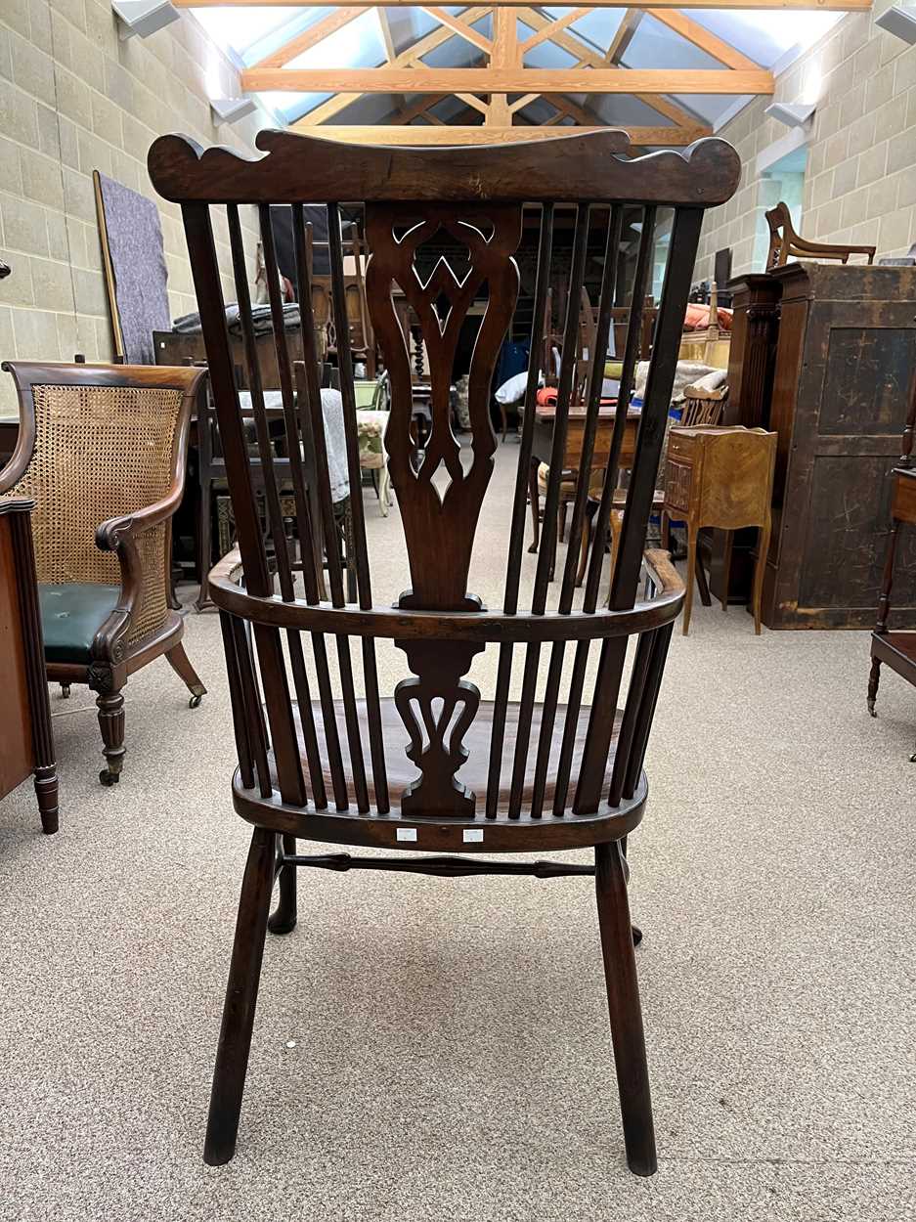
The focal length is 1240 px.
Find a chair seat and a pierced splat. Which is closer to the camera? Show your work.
Chair seat: pixel (470, 742), depth ≈ 164.9 cm
Pierced splat: pixel (445, 463), depth ≈ 124.3 cm
Comparison: 124.3 < 164.9
Closer: pierced splat
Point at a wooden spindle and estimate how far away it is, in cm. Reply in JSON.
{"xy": [520, 512], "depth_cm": 126.9}
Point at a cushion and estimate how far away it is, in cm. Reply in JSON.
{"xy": [73, 619], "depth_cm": 261.9}
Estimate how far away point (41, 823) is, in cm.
239.5
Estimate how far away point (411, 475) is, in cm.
126.9
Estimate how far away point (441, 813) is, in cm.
140.7
